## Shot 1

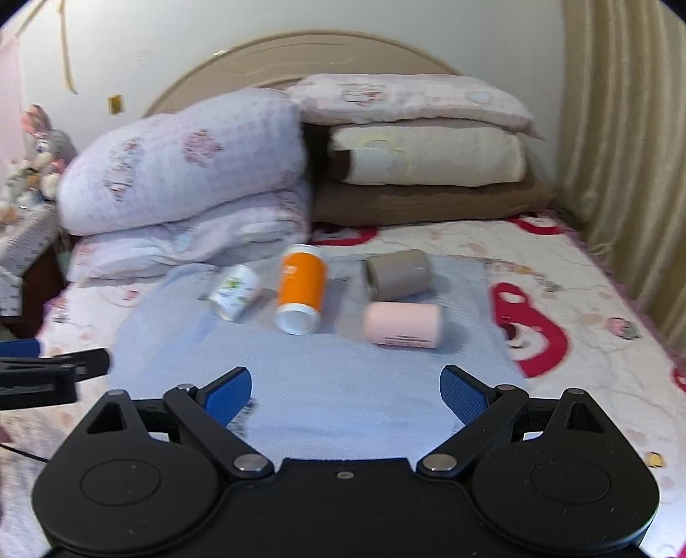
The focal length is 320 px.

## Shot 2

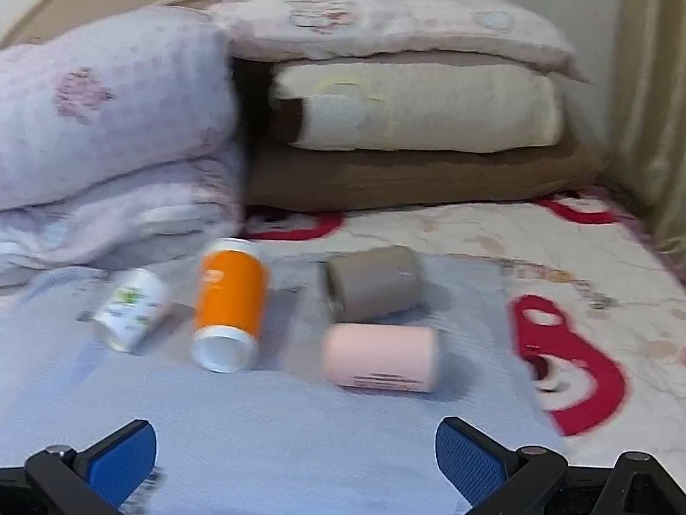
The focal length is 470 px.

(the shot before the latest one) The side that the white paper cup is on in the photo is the left.
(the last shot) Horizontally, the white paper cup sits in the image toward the left.
